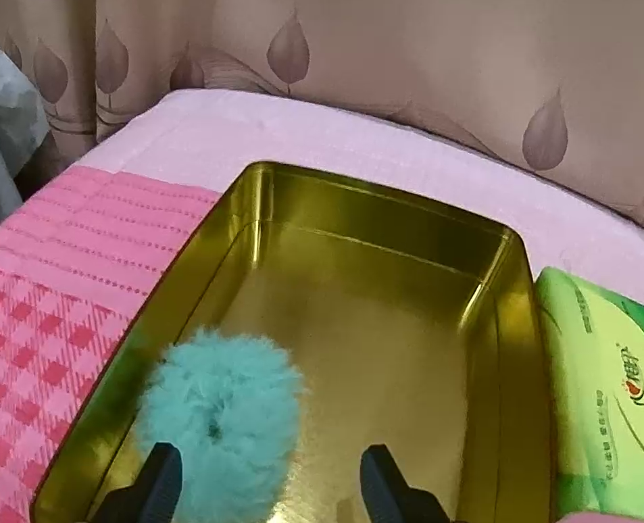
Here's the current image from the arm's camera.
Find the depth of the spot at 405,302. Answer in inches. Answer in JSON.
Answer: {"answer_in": 9.7}
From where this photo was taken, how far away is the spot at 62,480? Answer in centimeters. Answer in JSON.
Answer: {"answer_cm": 10.6}
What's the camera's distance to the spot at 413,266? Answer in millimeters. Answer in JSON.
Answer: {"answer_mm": 270}
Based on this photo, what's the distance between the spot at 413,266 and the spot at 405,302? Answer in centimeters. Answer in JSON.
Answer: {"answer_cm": 3.4}
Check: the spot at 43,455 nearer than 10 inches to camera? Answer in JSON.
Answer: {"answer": true}
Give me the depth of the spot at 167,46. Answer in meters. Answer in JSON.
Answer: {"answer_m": 0.456}
